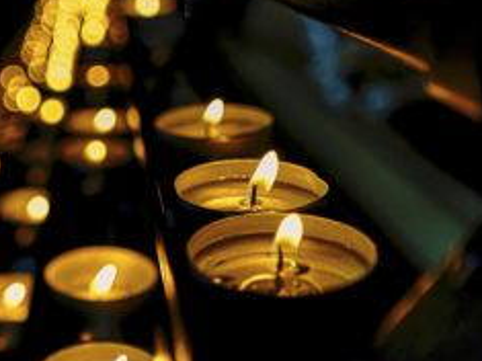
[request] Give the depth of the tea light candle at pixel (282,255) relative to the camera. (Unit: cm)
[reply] Around 19 cm.
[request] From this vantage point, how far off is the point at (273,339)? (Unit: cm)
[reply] Around 15 cm.
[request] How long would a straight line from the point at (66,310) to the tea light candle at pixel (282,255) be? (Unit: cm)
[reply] Around 11 cm.
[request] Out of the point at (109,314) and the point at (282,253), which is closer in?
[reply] The point at (282,253).
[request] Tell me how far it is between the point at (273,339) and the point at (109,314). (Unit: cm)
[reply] Around 14 cm.
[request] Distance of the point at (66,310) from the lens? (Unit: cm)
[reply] Around 28 cm.
